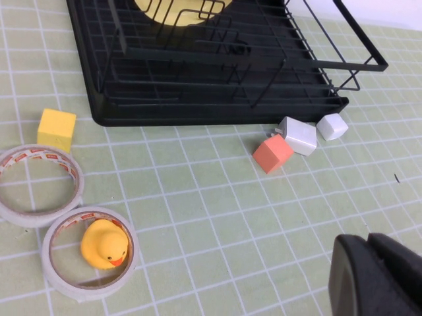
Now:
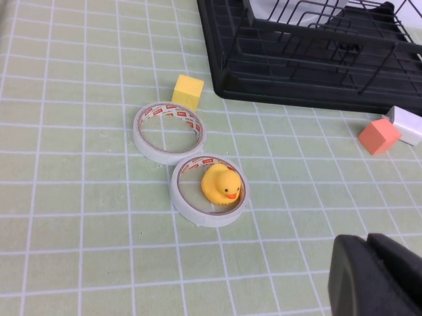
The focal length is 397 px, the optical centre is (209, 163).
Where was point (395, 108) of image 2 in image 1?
[287, 119]
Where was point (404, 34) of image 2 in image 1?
[295, 29]
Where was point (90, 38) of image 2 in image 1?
out of view
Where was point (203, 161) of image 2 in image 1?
[82, 217]
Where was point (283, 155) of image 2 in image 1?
[176, 189]
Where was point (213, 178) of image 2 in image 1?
[94, 241]
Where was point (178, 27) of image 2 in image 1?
[43, 35]
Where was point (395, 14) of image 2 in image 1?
[286, 4]
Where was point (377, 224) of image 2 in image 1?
[274, 253]
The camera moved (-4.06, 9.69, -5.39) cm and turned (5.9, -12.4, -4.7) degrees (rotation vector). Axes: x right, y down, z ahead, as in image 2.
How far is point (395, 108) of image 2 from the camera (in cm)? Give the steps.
Match in image 1: (287, 119)
Lens distortion: small
Corrected for the turn = (287, 119) rotated by (-5.9, 12.4, 4.7) degrees = (383, 169)
Shift in y = 169 − 108 = 61 px
Pixels from centre = 169 − 163 = 6 px
Depth = (focal length × move down − pixels from centre × move ahead) / shift = (397 × 9.69 − 6 × (-5.39)) / 61 = (3846.93 − (-32.34)) / 61 = 3879.27 / 61 = 63.6 cm
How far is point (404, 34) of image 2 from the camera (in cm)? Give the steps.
Match in image 1: (295, 29)
Lens distortion: small
Corrected for the turn = (295, 29) rotated by (-5.9, 12.4, 4.7) degrees = (397, 76)
Shift in y = 76 − 34 = 42 px
Pixels from centre = 76 − 163 = -87 px
Depth = (focal length × move down − pixels from centre × move ahead) / shift = (397 × 9.69 − (-87) × (-5.39)) / 42 = (3846.93 − 468.93) / 42 = 3378 / 42 = 80.4 cm
